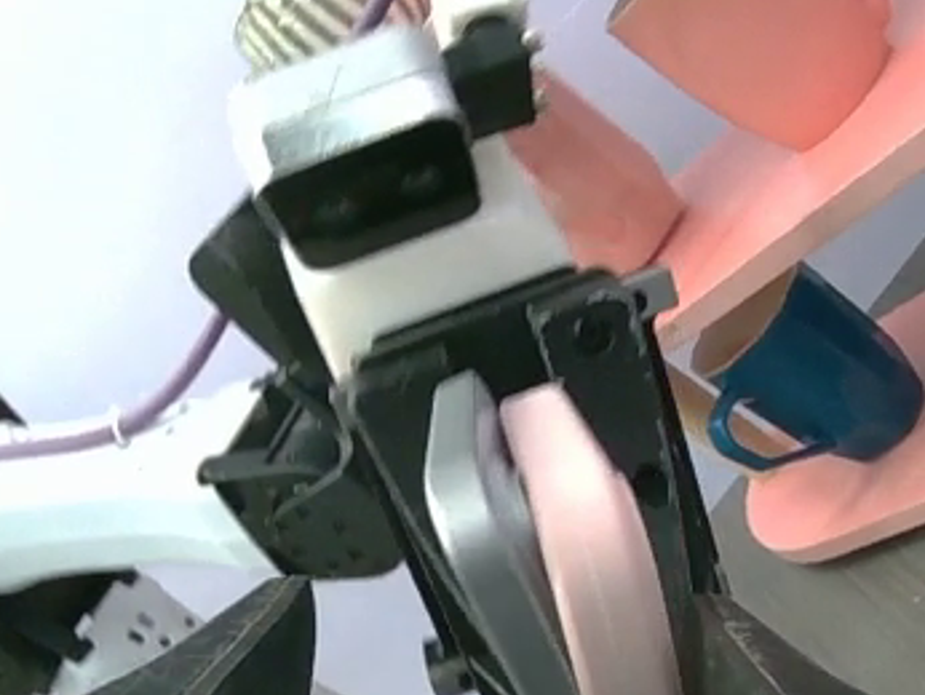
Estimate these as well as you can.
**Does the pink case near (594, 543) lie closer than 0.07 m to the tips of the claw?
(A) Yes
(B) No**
A

